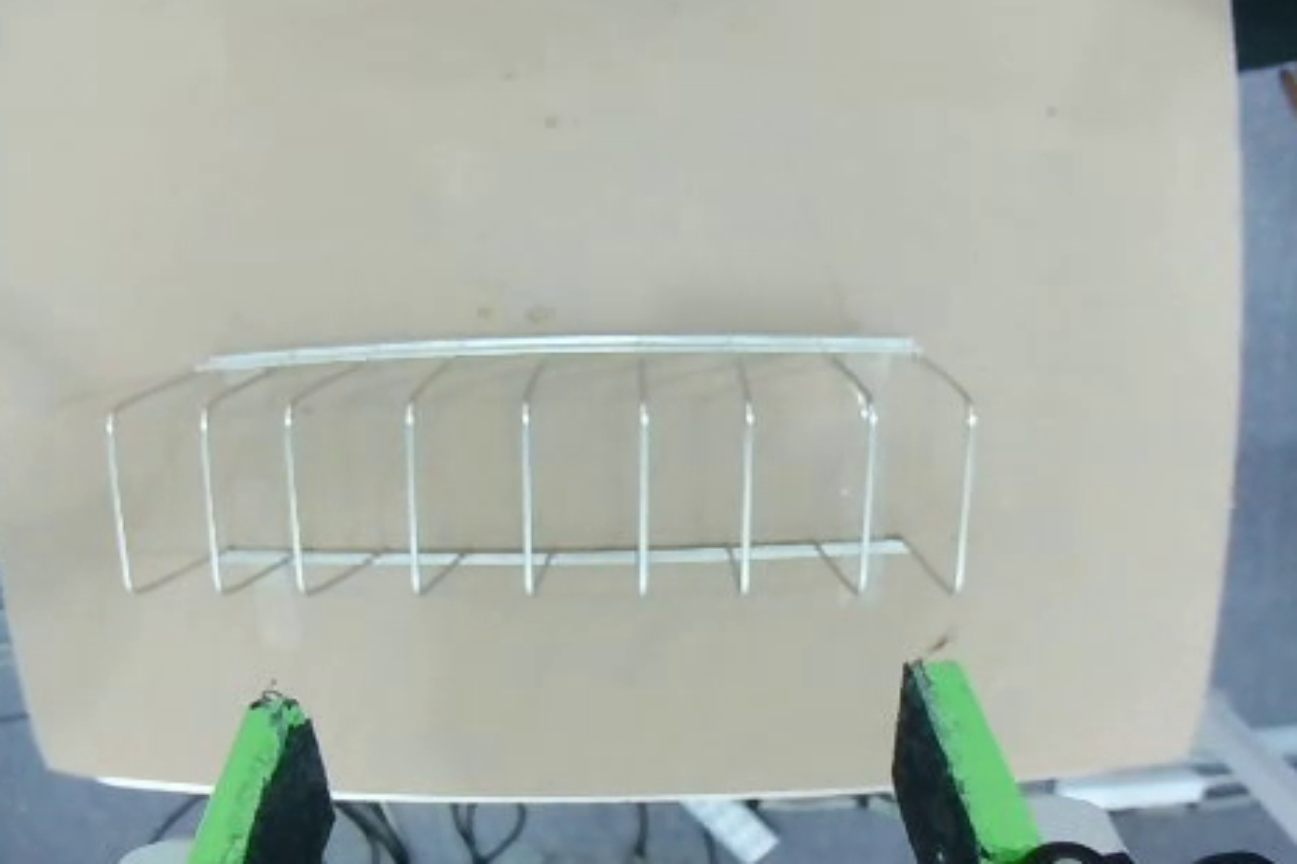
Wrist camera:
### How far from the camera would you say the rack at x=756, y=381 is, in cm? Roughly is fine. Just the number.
41

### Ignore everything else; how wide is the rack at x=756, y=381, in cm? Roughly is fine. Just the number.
11

